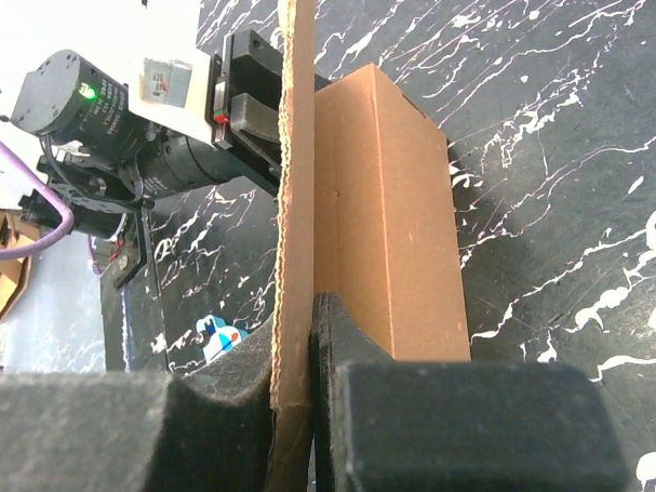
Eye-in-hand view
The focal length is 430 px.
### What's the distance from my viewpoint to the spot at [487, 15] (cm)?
That's 31.0 centimeters.

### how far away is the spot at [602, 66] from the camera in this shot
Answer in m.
I'd estimate 0.247 meters.

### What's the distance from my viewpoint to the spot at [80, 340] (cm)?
Close to 60.4 centimeters.

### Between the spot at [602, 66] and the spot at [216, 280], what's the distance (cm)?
Straight line: 35.8 centimeters.

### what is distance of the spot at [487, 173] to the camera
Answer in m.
Maybe 0.274 meters.

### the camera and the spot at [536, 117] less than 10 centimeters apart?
no

